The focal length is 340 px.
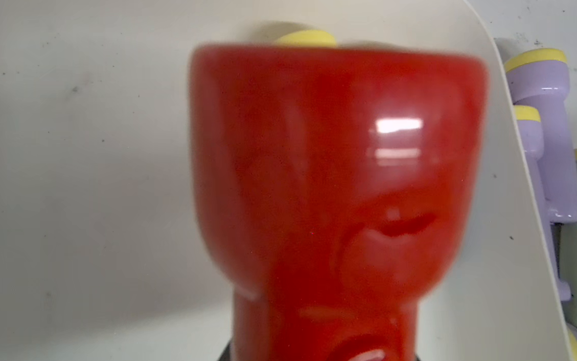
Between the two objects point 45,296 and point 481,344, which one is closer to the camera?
point 45,296

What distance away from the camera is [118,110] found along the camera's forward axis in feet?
0.600

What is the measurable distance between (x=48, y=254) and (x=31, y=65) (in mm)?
86

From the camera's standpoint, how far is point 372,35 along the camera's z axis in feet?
0.665

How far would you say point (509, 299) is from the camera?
16.6cm

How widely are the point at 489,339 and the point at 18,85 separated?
0.856 ft

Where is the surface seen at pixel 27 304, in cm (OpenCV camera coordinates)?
(-10.8, 4.8, 15.8)

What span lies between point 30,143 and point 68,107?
0.073 feet

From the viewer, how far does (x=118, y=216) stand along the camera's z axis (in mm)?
174

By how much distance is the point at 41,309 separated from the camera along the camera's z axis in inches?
6.27

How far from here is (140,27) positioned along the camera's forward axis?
18.9 centimetres

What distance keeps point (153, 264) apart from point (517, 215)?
17.8 cm

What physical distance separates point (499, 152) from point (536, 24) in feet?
0.772

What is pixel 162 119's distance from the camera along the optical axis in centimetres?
18.8

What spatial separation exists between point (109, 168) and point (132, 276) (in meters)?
0.050

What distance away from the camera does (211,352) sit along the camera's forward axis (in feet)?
0.573

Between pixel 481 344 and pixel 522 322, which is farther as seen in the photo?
pixel 481 344

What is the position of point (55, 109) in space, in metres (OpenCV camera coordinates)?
(-0.112, -0.033, 0.175)

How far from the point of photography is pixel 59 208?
0.168 meters

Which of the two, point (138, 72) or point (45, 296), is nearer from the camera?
point (45, 296)

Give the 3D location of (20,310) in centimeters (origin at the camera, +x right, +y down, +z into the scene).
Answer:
(-11.0, 5.0, 15.7)
